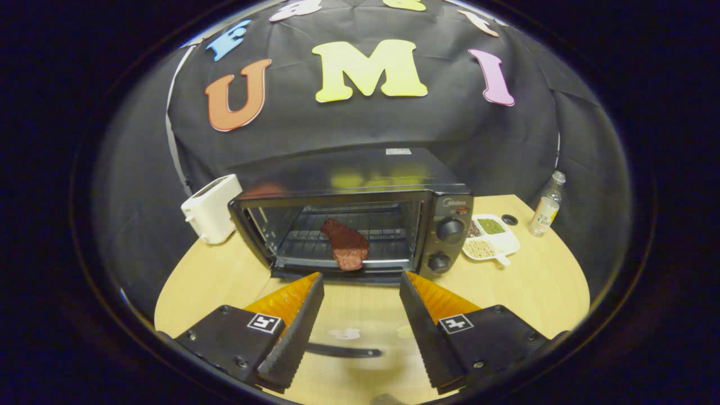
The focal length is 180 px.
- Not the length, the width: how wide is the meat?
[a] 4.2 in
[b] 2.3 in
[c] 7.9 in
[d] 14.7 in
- [b]
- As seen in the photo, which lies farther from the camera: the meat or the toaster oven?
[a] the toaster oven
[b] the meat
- [b]
